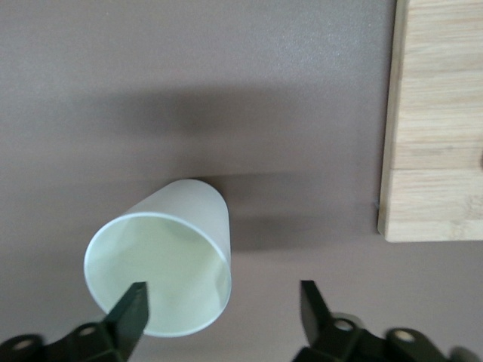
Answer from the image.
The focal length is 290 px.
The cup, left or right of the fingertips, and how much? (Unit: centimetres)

Left by 4.3 centimeters

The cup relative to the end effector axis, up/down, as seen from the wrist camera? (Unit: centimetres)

Up by 0.9 centimeters

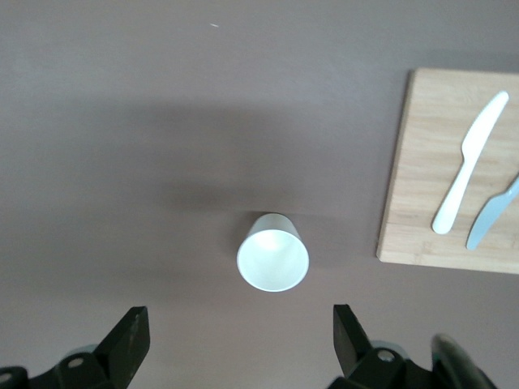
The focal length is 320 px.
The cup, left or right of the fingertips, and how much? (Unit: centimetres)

Right by 3.6 centimeters

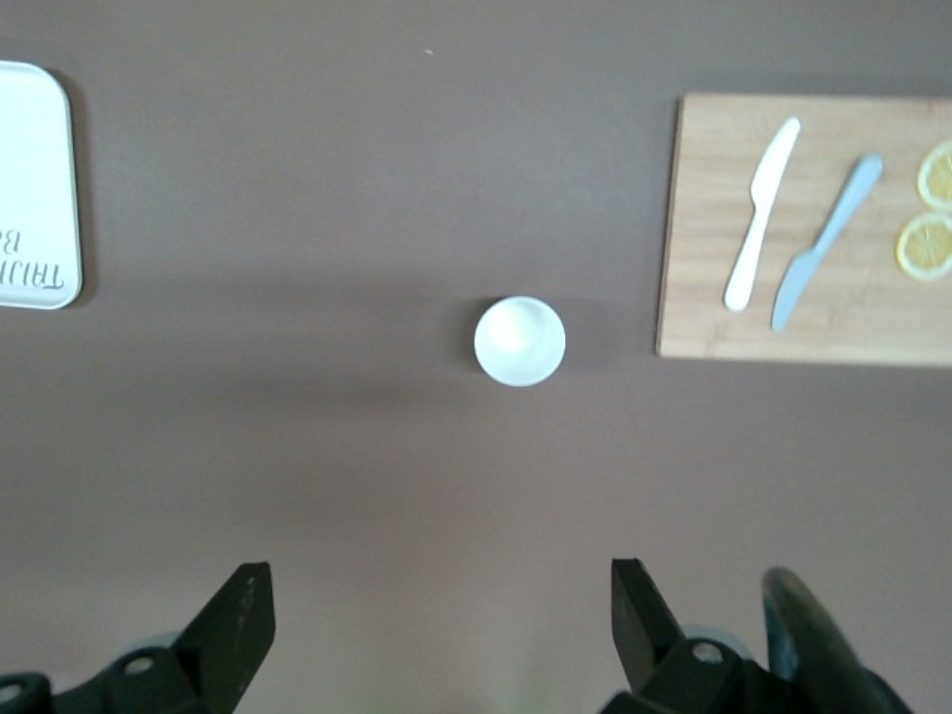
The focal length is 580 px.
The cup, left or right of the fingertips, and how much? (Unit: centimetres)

Right by 5.6 centimeters

